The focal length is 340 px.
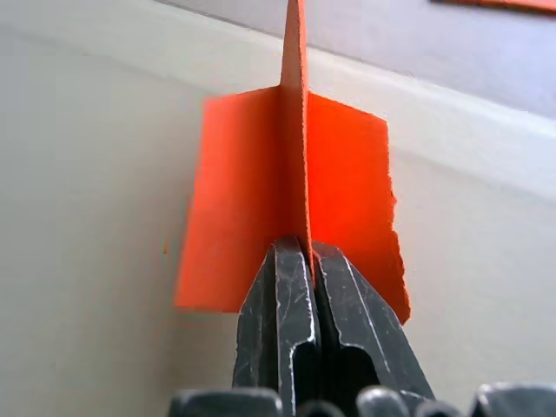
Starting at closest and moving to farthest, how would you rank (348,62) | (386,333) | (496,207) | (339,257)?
(386,333) → (339,257) → (496,207) → (348,62)

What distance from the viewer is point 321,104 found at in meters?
0.13

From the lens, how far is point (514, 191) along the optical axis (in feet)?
0.47

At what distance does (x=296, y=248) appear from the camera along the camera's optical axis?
3.55 inches

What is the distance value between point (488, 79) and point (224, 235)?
6.24 inches

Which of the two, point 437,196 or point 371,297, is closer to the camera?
point 371,297

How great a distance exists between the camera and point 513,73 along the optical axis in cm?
17.7

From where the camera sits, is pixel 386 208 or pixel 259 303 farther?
pixel 386 208

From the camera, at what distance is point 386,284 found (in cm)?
10.4

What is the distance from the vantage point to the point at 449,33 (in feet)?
0.61

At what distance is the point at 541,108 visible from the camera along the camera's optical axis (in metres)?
0.17

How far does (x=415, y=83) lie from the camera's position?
0.540 ft

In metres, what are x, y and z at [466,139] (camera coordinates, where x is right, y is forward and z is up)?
(0.085, 0.152, 0.030)

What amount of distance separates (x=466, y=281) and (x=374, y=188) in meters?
0.04

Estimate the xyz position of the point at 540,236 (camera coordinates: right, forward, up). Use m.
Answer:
(0.103, 0.132, -0.012)

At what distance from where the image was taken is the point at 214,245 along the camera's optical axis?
108 millimetres

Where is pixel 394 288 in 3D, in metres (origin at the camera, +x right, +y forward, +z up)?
(0.036, 0.105, -0.025)

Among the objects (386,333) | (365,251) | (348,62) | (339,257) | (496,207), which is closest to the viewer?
(386,333)

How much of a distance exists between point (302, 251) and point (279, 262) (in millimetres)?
12

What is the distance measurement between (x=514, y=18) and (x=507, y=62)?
4.0 cm

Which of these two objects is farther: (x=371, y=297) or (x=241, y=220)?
(x=241, y=220)

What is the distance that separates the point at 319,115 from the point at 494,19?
15.1 centimetres

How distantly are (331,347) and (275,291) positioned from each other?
0.049 feet
